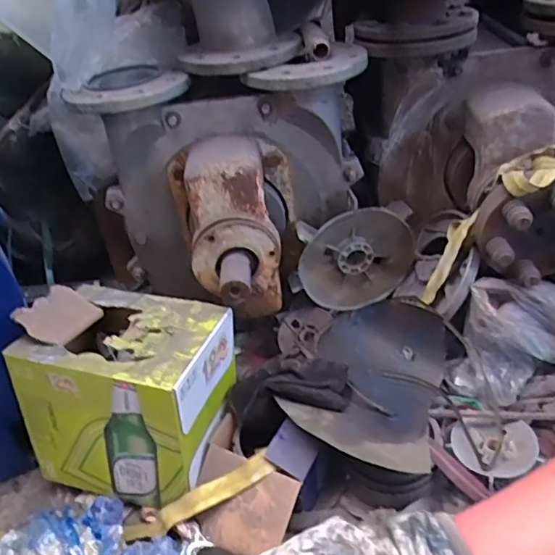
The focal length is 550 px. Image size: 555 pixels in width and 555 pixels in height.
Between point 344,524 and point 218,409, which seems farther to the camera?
point 218,409

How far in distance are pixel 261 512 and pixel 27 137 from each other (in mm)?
875

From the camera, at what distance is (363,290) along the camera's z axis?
3.660 feet

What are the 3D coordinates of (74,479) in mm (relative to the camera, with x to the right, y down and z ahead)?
(-334, 332, 900)

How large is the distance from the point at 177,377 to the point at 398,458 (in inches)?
13.00

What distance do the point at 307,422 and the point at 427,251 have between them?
0.460 meters

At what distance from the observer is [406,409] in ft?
2.909

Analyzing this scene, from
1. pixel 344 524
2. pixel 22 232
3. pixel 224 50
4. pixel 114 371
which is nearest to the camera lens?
pixel 344 524

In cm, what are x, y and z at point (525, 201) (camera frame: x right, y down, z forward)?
(37.9, -11.7, 83.8)

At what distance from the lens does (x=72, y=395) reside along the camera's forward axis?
2.627 ft

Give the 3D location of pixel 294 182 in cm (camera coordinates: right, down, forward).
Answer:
(3.2, -17.7, 101.8)

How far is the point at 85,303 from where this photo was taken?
0.907m

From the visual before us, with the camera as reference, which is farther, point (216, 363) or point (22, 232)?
point (22, 232)

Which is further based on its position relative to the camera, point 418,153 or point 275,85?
point 418,153

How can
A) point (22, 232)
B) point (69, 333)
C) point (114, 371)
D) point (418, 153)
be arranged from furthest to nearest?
point (22, 232) > point (418, 153) > point (69, 333) > point (114, 371)

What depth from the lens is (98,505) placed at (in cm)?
83.2

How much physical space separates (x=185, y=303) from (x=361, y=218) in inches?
14.23

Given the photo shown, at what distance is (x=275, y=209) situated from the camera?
1.012m

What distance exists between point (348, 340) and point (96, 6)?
2.327 ft

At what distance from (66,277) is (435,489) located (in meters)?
1.006

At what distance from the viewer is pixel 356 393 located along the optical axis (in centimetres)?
89.9

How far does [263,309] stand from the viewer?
1.021 metres

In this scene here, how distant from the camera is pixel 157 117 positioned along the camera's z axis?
945 mm
